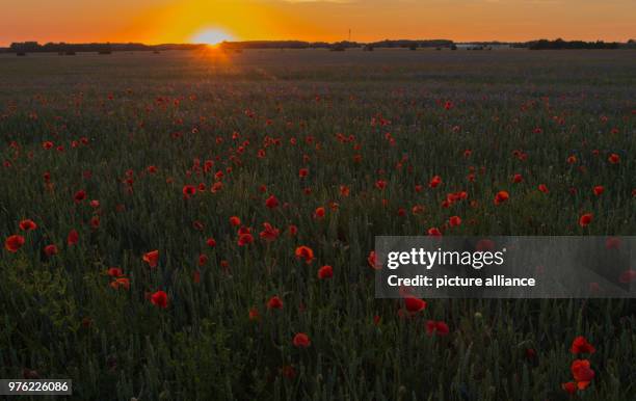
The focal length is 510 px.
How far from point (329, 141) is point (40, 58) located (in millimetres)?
64778

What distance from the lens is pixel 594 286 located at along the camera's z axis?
2.26 meters

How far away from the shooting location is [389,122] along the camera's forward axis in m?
7.53

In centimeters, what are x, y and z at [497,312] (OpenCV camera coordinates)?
(75, 47, 214)

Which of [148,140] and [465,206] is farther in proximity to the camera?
[148,140]

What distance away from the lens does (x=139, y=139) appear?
6.77 m

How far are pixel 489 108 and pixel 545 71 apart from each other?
20.3m

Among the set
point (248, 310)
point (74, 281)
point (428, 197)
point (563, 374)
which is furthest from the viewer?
point (428, 197)

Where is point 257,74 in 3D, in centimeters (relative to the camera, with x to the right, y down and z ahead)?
(-322, -669, 2717)

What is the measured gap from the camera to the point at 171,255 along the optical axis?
2.94 m

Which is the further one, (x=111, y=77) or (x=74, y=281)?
(x=111, y=77)

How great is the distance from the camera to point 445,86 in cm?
1783

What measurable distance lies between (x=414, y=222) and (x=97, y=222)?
1.93 meters

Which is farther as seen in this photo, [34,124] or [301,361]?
[34,124]

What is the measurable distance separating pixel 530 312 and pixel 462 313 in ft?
0.93

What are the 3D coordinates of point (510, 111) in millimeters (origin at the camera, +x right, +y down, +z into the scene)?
(3637, -1677, 9672)

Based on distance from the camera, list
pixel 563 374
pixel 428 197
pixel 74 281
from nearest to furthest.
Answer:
pixel 563 374 → pixel 74 281 → pixel 428 197

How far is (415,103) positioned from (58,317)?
34.3 ft

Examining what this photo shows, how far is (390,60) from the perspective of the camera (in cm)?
4581

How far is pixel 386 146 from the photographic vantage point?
242 inches

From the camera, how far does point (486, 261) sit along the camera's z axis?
2607 mm

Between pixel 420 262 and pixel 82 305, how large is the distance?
5.31 feet

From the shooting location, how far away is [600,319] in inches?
87.4
